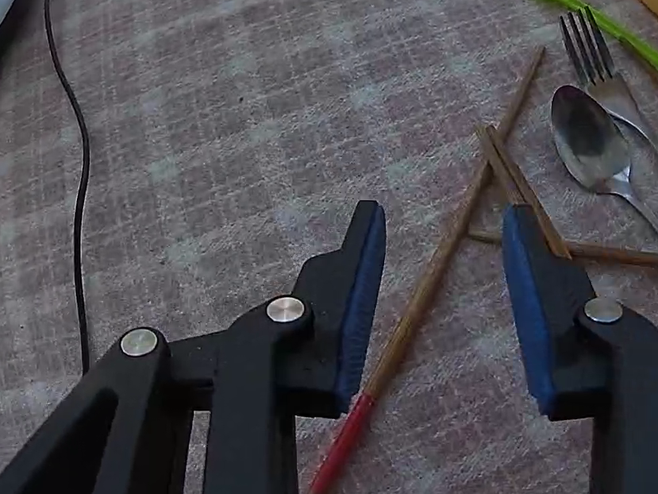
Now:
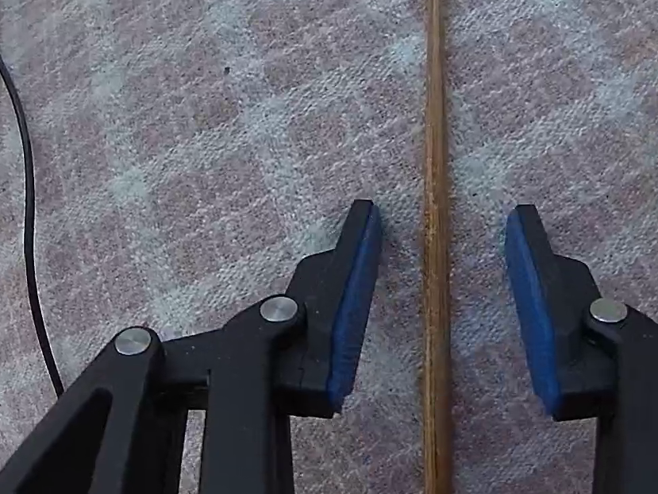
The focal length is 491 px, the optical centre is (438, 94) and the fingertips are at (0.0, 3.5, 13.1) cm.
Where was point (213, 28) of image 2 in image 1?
[232, 71]
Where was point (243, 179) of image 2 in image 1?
[246, 169]
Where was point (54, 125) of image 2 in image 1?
[107, 125]
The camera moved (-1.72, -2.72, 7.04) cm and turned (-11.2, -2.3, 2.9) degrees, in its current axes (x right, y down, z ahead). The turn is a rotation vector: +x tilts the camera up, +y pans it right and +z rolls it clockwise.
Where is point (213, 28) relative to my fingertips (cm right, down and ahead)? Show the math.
In image 1: (232, 71)
Lens distortion: too large to triangulate
Depth by eye ≈ 14.6 cm
Right of the camera ≈ -7.3 cm
Down from the camera ≈ -2.2 cm
Offset = (right, down, depth) - fingertips = (-7.3, -2.2, 14.6) - (0.0, 3.5, 13.1) = (-7.3, -5.7, 1.5) cm
Between the fingers? no
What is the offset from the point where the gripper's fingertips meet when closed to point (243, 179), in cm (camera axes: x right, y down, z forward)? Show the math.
In image 1: (246, 169)
Lens distortion: noticeable, but triangulation still works here
With the camera's turn undone = (246, 169) rotated by (11.2, 2.3, -2.9) degrees = (272, 81)
Parallax in y = 81 - 179 = -98 px
Pixels from centre = 81 - 94 = -13 px
Depth = (focal length * move down - pixels from centre * move ahead) / parallax = (491 * (-2.72) - (-13) * 7.04) / (-98) = (-1335.52 - (-91.52)) / (-98) = -1244 / (-98) = 12.7 cm
Right of the camera ≈ -5.5 cm
Down from the camera ≈ 2.4 cm
Offset = (right, down, depth) - fingertips = (-5.5, 2.4, 12.7) - (0.0, 3.5, 13.1) = (-5.5, -1.1, -0.4) cm
Between the fingers? no
